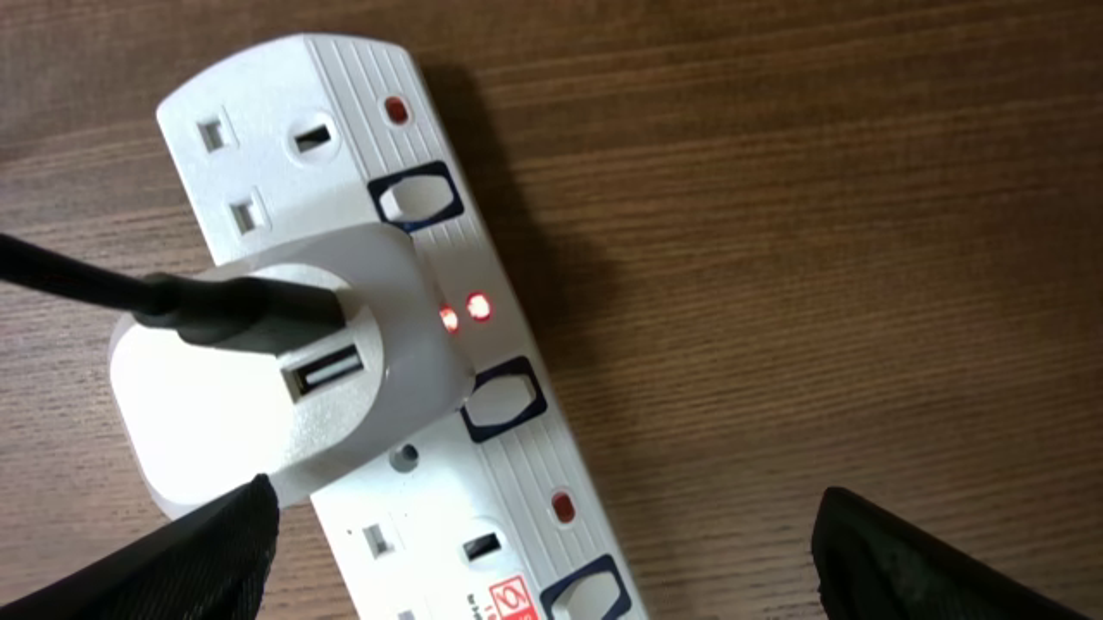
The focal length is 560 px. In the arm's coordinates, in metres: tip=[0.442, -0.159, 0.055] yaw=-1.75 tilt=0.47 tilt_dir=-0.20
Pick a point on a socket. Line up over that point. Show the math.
Socket: pixel (519, 450)
Going straight down, the gripper lands at: (544, 454)
Gap right in the picture ≈ -0.006 m
Gap up in the picture ≈ 0.001 m
Picture right, in the arm's axes = (cos(yaw), sin(yaw)) = (cos(-1.75), sin(-1.75)) = (-0.178, -0.984)
Picture up, in the arm's axes = (-sin(yaw), cos(yaw)) = (0.984, -0.178)
Move = gap right · picture right + gap up · picture up = -0.006 · (-0.178, -0.984) + 0.001 · (0.984, -0.178) = (0.002, 0.006) m
New position = tip + move = (0.442, -0.159) + (0.002, 0.006) = (0.444, -0.153) m
Distance to move = √(0.002² + 0.006²) = 0.006 m
Already lined up (within 0.02 m)? 0.006 < 0.02, so yes
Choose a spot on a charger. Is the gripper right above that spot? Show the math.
Charger: pixel (261, 369)
Going straight down, the gripper lands at: (544, 454)
Gap right in the picture ≈ -0.053 m
Gap up in the picture ≈ 0.023 m
Picture right, in the arm's axes = (cos(yaw), sin(yaw)) = (cos(-1.75), sin(-1.75)) = (-0.178, -0.984)
Picture up, in the arm's axes = (-sin(yaw), cos(yaw)) = (0.984, -0.178)
Move = gap right · picture right + gap up · picture up = -0.053 · (-0.178, -0.984) + 0.023 · (0.984, -0.178) = (0.032, 0.048) m
New position = tip + move = (0.442, -0.159) + (0.032, 0.048) = (0.474, -0.111) m
Distance to move = √(0.032² + 0.048²) = 0.058 m
Lined up (within 0.02 m)? 0.058 ≥ 0.02, so no
